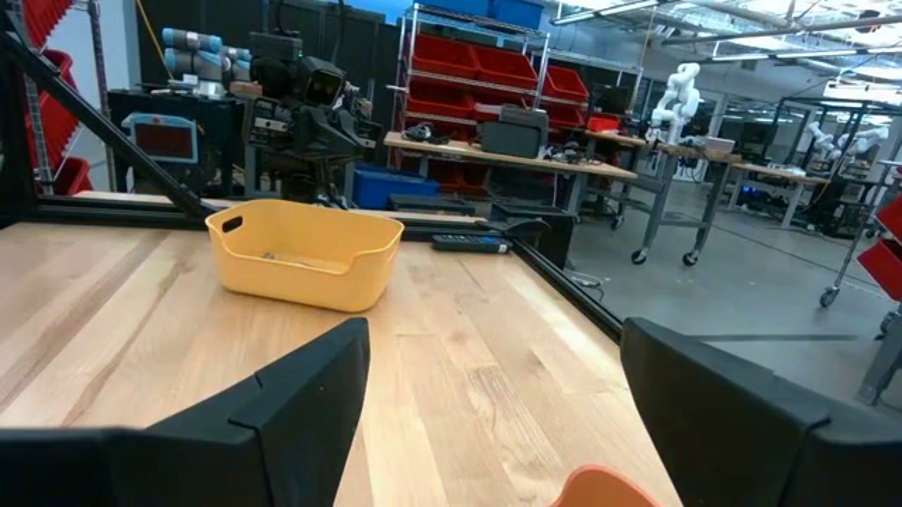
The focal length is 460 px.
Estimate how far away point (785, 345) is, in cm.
257.3
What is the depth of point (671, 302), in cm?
293.7
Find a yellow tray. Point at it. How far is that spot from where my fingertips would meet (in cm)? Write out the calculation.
Where the fingertips would meet: at (499, 333), depth ~ 10.9 cm
Yellow tray: at (305, 254), depth ~ 61.0 cm
Ahead = object depth - fingertip depth = 61.0 - 10.9 = 50.1 cm
Right of the fingertips ~ -21.2 cm
Down from the fingertips ~ -2.1 cm
Distance = sqrt(ahead**2 + right**2 + down**2) = sqrt(50.1**2 + (-21.2)**2 + (-2.1)**2) = 54.4 cm
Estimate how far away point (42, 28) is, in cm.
135.0
